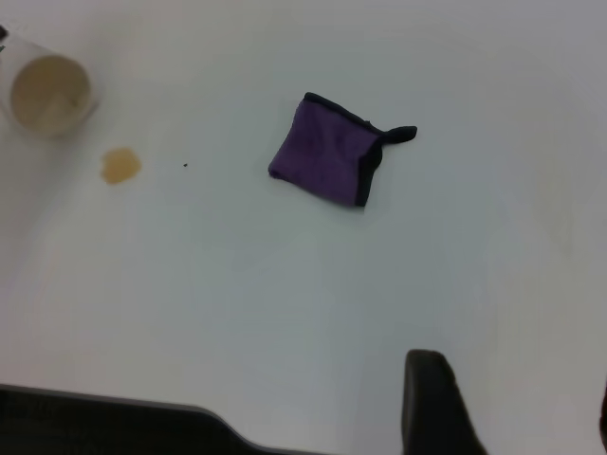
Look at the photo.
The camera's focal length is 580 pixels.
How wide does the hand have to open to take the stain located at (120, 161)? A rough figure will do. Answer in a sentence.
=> To grasp the stain located at (120, 161), the gripper must open about 4 centimetres.
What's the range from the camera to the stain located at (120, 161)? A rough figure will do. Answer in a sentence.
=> The range from the camera to the stain located at (120, 161) is 60 centimetres.
